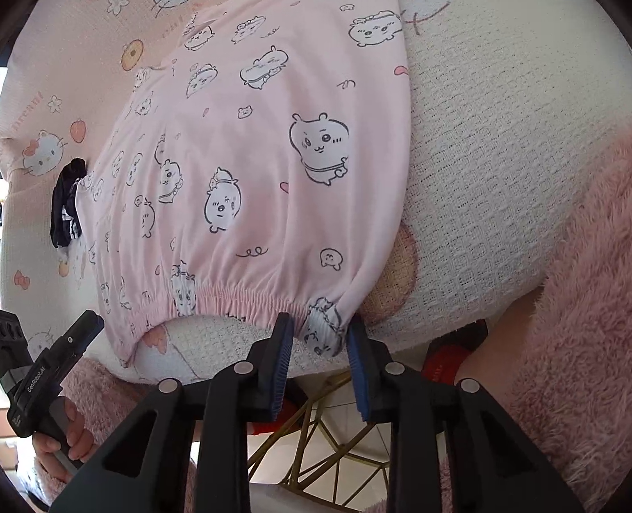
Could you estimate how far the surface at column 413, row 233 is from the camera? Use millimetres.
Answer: Roughly 92 millimetres.
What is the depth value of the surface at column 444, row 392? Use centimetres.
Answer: 6.0 centimetres or so.
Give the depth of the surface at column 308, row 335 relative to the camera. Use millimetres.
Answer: About 105 millimetres.
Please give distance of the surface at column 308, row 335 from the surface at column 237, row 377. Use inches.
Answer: ~1.8 inches
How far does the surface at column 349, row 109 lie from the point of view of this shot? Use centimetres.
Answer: Estimated at 10.0 centimetres.
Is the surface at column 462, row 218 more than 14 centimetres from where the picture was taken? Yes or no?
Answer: no
